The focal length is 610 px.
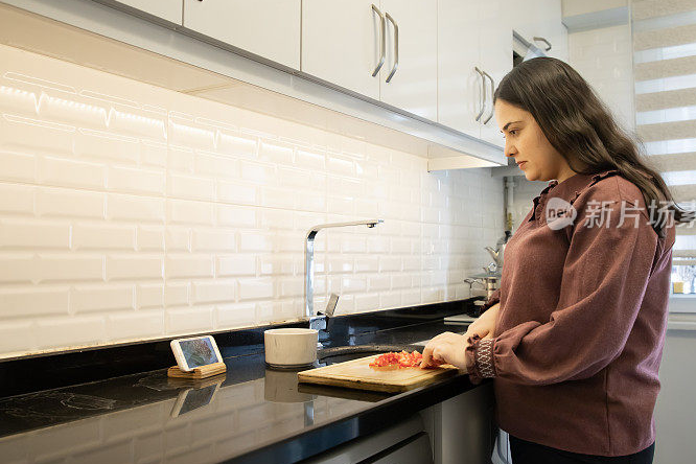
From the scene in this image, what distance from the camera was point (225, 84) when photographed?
1444mm

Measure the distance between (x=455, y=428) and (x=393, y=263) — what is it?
108 centimetres

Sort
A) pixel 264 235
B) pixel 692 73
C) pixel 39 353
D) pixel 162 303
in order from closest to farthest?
pixel 39 353 → pixel 162 303 → pixel 264 235 → pixel 692 73

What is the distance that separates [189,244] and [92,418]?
618 mm

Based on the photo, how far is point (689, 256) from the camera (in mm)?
2848

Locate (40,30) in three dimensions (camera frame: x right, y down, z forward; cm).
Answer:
(-56, -36, 110)

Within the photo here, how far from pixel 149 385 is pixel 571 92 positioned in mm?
1179

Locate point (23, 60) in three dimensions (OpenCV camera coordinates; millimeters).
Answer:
(-690, -366, 1303)

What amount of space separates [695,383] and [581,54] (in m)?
1.88

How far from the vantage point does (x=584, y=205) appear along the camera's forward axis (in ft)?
4.23

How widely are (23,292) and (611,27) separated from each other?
3.30m

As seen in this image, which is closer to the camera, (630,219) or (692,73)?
(630,219)

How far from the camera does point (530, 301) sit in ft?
4.50

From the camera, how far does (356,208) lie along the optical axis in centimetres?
231

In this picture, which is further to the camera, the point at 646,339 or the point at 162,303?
the point at 162,303

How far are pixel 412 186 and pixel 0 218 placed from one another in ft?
5.64

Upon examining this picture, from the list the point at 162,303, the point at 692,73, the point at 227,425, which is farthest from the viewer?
the point at 692,73

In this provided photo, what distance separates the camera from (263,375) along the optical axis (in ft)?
4.96

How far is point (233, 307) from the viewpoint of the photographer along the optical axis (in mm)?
1775

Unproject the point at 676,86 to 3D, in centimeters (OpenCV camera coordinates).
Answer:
(161, -72, 295)

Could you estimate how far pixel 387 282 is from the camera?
8.10 feet

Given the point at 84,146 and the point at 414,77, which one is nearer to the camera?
the point at 84,146

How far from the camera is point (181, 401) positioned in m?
1.23
